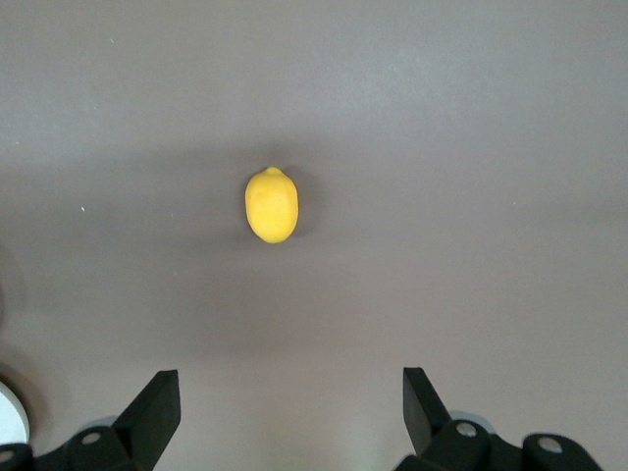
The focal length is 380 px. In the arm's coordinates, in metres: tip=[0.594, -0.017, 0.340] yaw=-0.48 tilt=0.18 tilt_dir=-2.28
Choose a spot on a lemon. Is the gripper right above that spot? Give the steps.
Lemon: at (271, 200)
Going straight down, the gripper lands at: (315, 207)
Error right in the picture ≈ -0.048 m
Error up in the picture ≈ 0.021 m
Picture right, in the arm's axes = (cos(yaw), sin(yaw)) = (cos(-0.48), sin(-0.48)) = (0.887, -0.462)
Picture up, in the arm's axes = (-sin(yaw), cos(yaw)) = (0.462, 0.887)
Move = error right × picture right + error up × picture up = -0.048 × (0.887, -0.462) + 0.021 × (0.462, 0.887) = (-0.033, 0.041) m
Goal = tip + move = (0.594, -0.017) + (-0.033, 0.041) = (0.561, 0.024) m
Length of the move = √((-0.033)² + 0.041²) = 0.053 m
Lined up (within 0.02 m)? 0.053 ≥ 0.02, so no
